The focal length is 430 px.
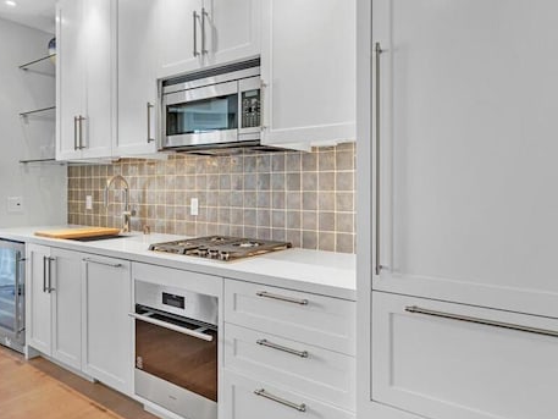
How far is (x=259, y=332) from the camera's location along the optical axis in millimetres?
1702

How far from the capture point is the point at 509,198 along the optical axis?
1101 mm

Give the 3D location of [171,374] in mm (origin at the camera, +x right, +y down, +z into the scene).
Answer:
(-493, 761, 2073)

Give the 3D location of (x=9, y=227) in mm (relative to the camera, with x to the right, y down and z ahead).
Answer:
(-2050, 135, 3442)

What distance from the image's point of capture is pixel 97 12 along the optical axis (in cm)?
276

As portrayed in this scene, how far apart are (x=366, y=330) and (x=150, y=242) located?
5.36ft

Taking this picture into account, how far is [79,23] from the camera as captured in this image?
2.89m

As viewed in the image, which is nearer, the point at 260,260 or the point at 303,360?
the point at 303,360

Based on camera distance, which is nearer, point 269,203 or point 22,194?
point 269,203

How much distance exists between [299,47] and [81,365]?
6.95 feet

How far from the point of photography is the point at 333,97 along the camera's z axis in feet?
5.65

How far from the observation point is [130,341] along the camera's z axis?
225cm

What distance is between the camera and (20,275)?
9.99 feet

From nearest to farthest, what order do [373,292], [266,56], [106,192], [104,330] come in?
1. [373,292]
2. [266,56]
3. [104,330]
4. [106,192]

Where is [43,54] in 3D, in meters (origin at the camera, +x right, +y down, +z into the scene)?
(-1.94, -1.29, 3.66)

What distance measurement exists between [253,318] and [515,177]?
108 cm

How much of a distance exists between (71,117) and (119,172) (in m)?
0.49

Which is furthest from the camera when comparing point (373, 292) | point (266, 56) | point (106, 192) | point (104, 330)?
point (106, 192)

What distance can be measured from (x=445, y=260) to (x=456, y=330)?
20cm

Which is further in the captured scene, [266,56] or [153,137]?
[153,137]

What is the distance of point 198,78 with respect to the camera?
2.26m

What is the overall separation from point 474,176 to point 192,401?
1556mm

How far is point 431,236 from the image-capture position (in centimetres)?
124
